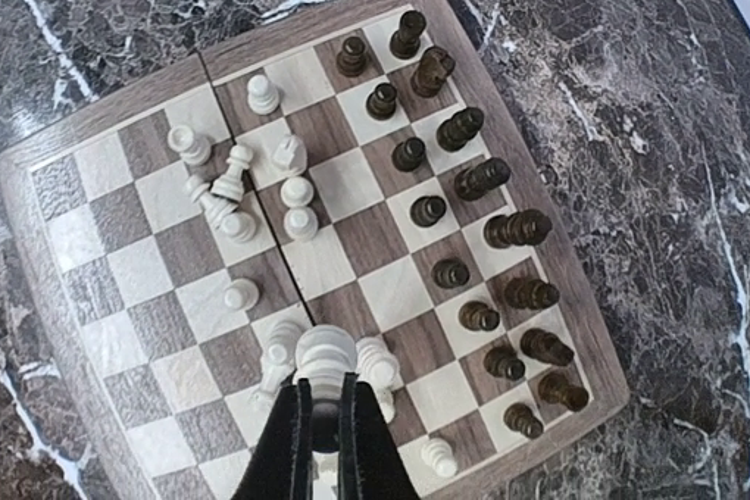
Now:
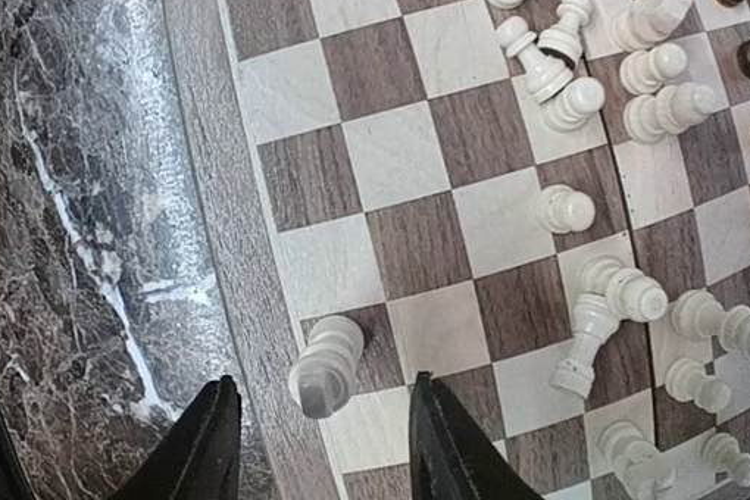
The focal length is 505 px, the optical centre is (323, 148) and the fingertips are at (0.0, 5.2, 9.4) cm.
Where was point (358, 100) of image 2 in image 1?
[113, 239]
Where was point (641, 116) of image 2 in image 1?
[292, 225]
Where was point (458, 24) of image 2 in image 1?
[168, 181]
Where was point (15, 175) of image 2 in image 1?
out of view
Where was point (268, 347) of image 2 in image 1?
[89, 398]
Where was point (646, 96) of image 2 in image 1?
[292, 210]
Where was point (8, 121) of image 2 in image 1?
out of view
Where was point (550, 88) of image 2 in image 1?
[217, 220]
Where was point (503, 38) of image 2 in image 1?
[186, 191]
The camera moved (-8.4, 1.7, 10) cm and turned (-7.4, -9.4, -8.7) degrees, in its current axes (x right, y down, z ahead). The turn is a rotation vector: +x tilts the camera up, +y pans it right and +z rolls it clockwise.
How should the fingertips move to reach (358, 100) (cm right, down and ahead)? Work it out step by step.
Same point in image 1: (113, 239)
Lens distortion: too large to triangulate
Depth by eye ≈ 16.8 cm
Right of the camera = (x − centre x) × depth / focal length = (358 − 323) × 16.8 / 505 = 1.2 cm
Down from the camera = (y − centre y) × depth / focal length = (100 − 148) × 16.8 / 505 = -1.6 cm
From the fingertips = (right, down, depth) − fingertips = (1.2, -1.6, 16.8) − (0.0, 5.2, 9.4) = (1.2, -6.8, 7.4) cm
Would the fingertips close on that exact spot? no
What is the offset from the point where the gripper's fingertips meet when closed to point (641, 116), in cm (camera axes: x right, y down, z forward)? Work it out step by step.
Same point in image 1: (292, 225)
Lens distortion: too large to triangulate
Depth by eye ≈ 14.2 cm
Right of the camera ≈ 10.4 cm
Down from the camera ≈ -1.0 cm
From the fingertips = (right, down, depth) − fingertips = (10.4, -1.0, 14.2) − (0.0, 5.2, 9.4) = (10.4, -6.2, 4.8) cm
Would the fingertips close on that exact spot? no
